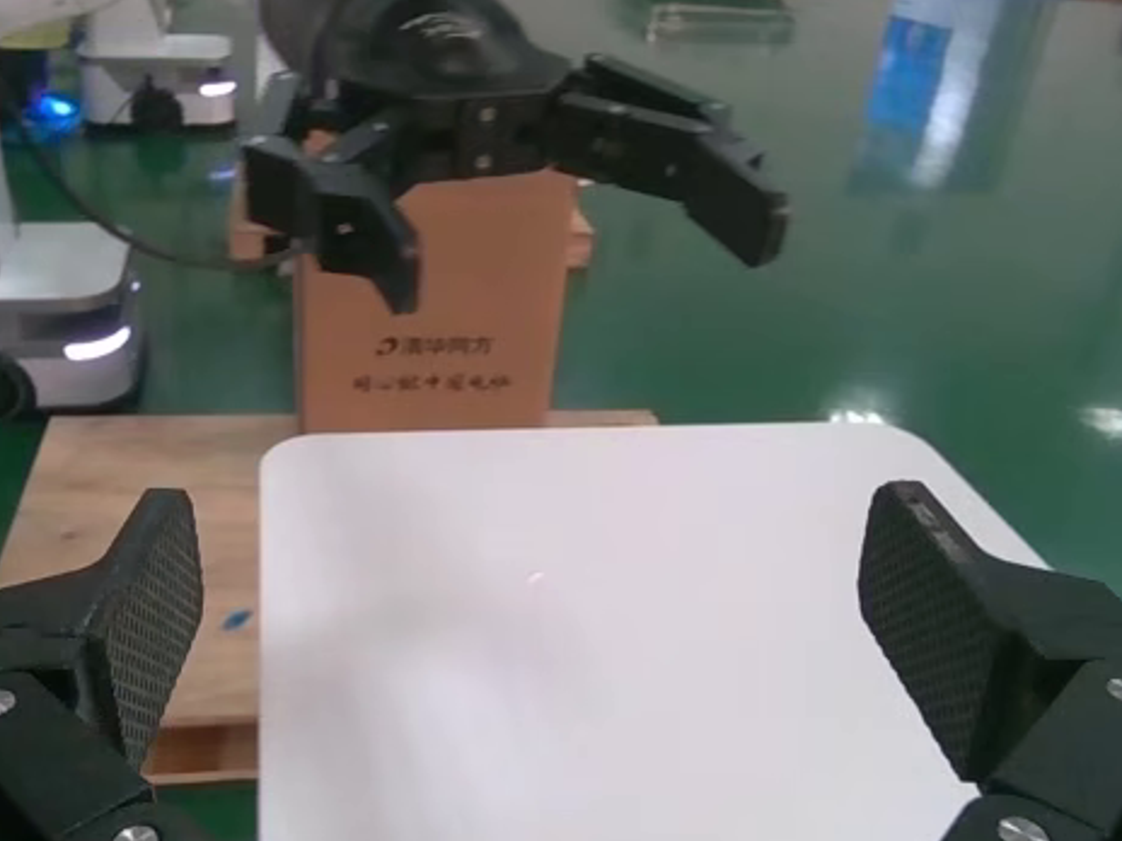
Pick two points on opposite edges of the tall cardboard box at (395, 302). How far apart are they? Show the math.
Actual span ≈ 41.7 cm
Endpoints: (296, 305), (562, 299)
Span in the image = √((562 − 296)² + (305 − 299)²) = 266 px
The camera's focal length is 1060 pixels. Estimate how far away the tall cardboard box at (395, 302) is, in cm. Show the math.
Distance from the camera = focal length × actual span / span in the image = 1060 × 41.7 / 266 = 166.2 cm
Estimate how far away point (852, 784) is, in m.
0.601
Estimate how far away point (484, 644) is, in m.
0.691
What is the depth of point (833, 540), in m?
0.790
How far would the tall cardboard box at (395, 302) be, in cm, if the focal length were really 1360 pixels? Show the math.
Distance from the camera = focal length × actual span / span in the image = 1360 × 41.7 / 266 = 213.2 cm
